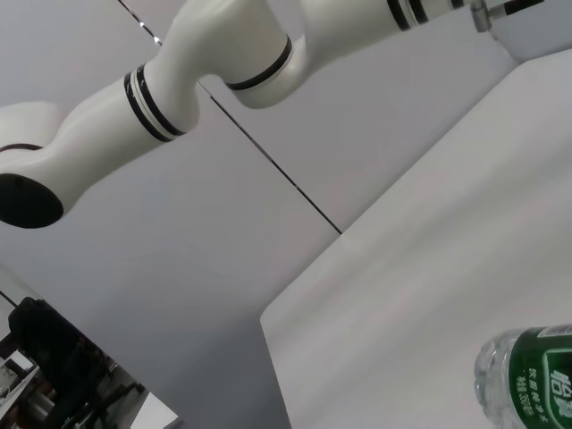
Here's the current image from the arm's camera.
Operator: Which is closer to the camera if you compare the point at (259, 164) and the bottle near (527, 385)?
Robot: the bottle near (527, 385)
Operator: The point at (3, 399) is how far from the camera (mm)?
Robot: 4160 mm
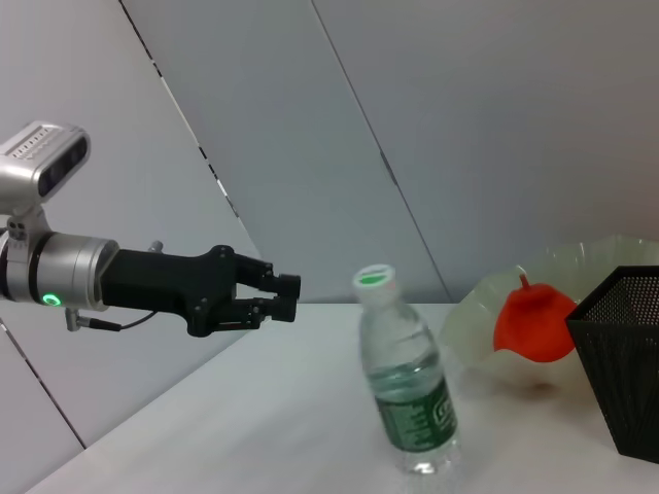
Operator: Which is closer to the camera if you compare the point at (99, 271) and the point at (16, 365)?
Robot: the point at (99, 271)
Operator: The bottle near (405, 365) is how far from the camera (mm)?
Robot: 459 mm
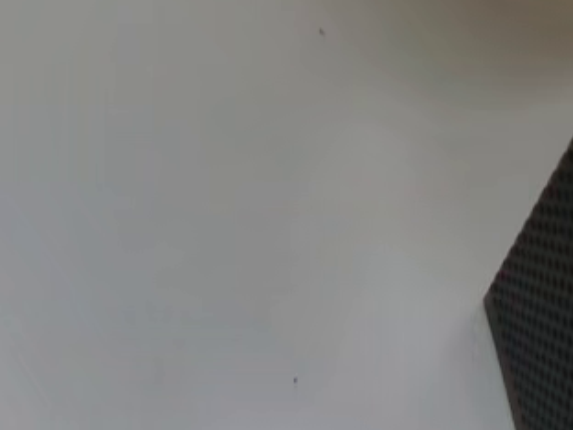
Operator: Which is closer to the camera if you compare the point at (461, 67) and the point at (44, 379)?
Robot: the point at (44, 379)
Operator: The point at (414, 169) is how far from the camera (mm)?
Robot: 231 mm
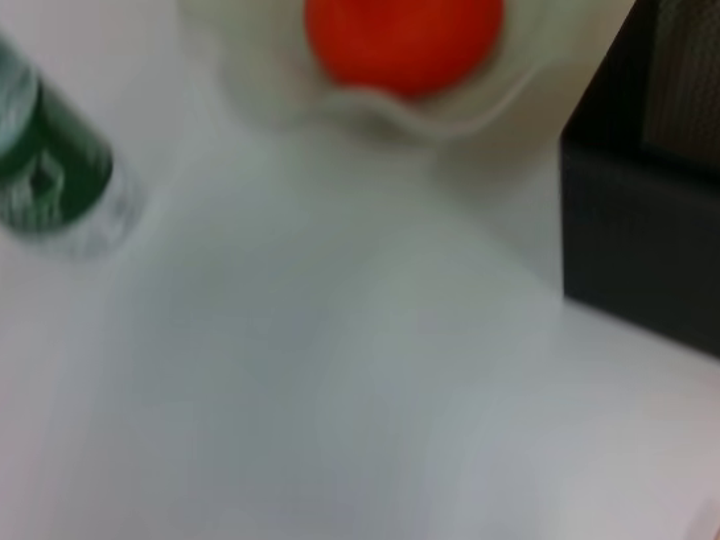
Operator: Which is closer to the camera if you compare the point at (161, 97) and the pen holder near (683, 196)?
Robot: the pen holder near (683, 196)
Operator: The bottle near (29, 151) is how far from the camera (mm)?
Robot: 304 mm
